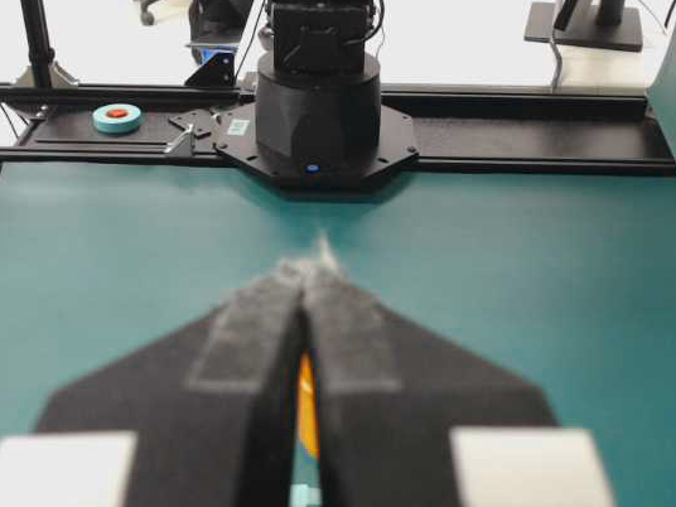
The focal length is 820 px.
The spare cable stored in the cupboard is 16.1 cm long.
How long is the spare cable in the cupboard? The spare cable in the cupboard is 16.1 cm long.
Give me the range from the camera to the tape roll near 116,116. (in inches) 35.9 inches.
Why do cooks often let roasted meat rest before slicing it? Resting helps the meat hold on to its juices when it is cut.
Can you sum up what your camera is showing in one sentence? My dark gripper fingers reach over a teal work surface, partly hiding an orange object, with a black robot base mounted on a frame at the far side.
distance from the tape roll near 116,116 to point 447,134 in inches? 14.6 inches.
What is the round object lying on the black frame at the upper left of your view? It looks like a roll of teal tape with an orange center.
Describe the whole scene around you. I'm looking across a teal work surface, with my blurry dark gripper fingers in the foreground and an orange object partly hidden behind them. Along the far edge is a black metal frame holding a black robot base, with a teal ring-shaped roll to its left. Beyond the frame are a pale floor, part of a wheeled chair and a black stand.
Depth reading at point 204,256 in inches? 27.2 inches.
